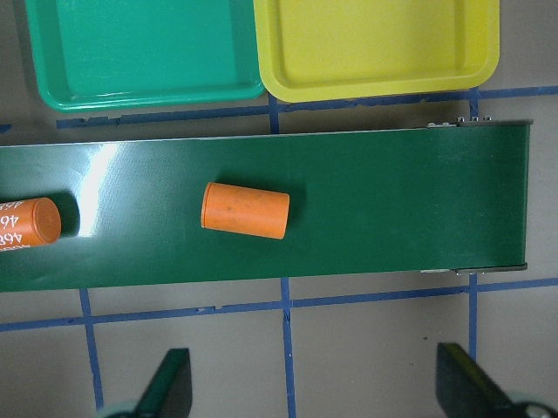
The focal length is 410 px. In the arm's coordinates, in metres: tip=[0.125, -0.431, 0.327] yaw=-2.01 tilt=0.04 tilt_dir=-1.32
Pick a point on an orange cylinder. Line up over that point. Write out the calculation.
Orange cylinder: at (237, 209)
Spot straight below the gripper: (284, 243)
Offset right in the picture ≈ -0.045 m
Offset up in the picture ≈ 0.040 m
Picture right, in the arm's axes = (cos(yaw), sin(yaw)) = (cos(-2.01), sin(-2.01)) = (-0.425, -0.905)
Picture up, in the arm's axes = (-sin(yaw), cos(yaw)) = (0.905, -0.425)
Move = offset right × picture right + offset up × picture up = -0.045 × (-0.425, -0.905) + 0.040 × (0.905, -0.425) = (0.055, 0.024) m
Target = tip + move = (0.125, -0.431) + (0.055, 0.024) = (0.180, -0.407) m
Length of the move = √(0.055² + 0.024²) = 0.060 m
Lined up before the move (within 0.02 m)? 0.060 ≥ 0.02, so no
